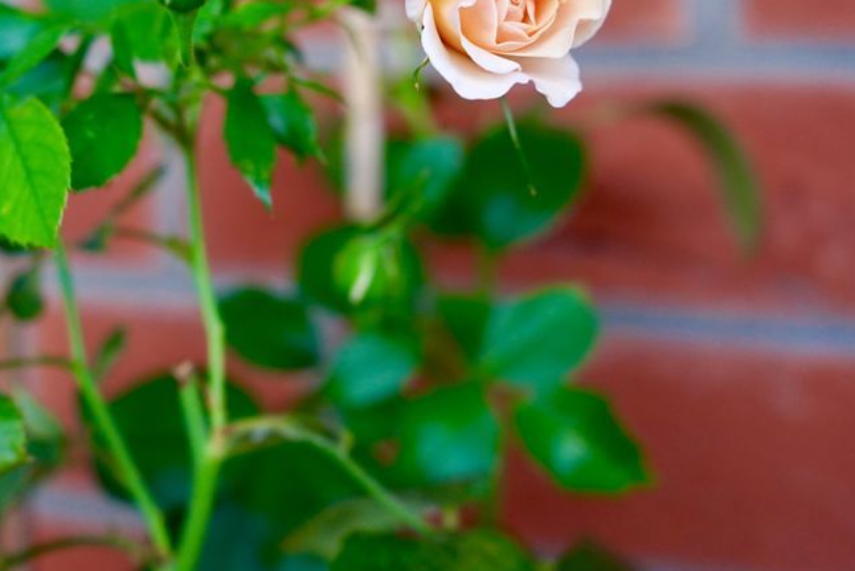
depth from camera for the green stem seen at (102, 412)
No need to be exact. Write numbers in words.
Thirty-six centimetres
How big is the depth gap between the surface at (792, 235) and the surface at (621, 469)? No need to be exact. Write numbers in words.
Nineteen centimetres
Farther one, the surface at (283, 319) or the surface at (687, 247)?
The surface at (687, 247)
